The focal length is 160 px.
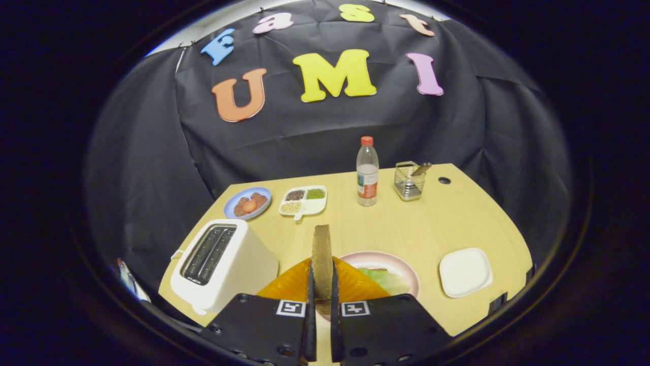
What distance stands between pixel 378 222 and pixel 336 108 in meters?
0.596

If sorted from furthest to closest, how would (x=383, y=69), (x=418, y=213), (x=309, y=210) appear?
1. (x=383, y=69)
2. (x=309, y=210)
3. (x=418, y=213)

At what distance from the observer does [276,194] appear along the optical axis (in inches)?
24.42

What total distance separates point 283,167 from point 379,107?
60.0cm

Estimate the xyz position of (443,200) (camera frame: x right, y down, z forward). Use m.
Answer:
(0.380, 0.058, 0.450)

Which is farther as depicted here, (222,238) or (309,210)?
(309,210)

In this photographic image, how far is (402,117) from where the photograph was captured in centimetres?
68.6

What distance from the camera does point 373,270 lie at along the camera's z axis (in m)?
0.275

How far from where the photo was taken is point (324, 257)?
0.415 feet

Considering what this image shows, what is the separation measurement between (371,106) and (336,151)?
12.30 inches

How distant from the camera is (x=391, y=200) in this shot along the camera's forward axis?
50.0 centimetres

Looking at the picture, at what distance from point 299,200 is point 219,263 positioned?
386mm

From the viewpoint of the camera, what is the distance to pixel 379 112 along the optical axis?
68.4cm

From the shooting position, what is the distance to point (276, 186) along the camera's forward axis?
68.2cm

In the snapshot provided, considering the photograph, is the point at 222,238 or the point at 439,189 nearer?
the point at 222,238

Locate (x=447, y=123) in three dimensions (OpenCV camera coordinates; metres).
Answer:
(0.648, -0.395, 0.655)

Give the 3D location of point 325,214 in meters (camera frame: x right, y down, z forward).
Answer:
(-0.013, 0.100, 0.491)

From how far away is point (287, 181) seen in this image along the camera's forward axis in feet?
2.317

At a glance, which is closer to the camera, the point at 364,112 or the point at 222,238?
the point at 222,238

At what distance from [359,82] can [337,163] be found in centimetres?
48.5

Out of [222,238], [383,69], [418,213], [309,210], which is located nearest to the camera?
[222,238]

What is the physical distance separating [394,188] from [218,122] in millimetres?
925

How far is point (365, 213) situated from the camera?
469 mm
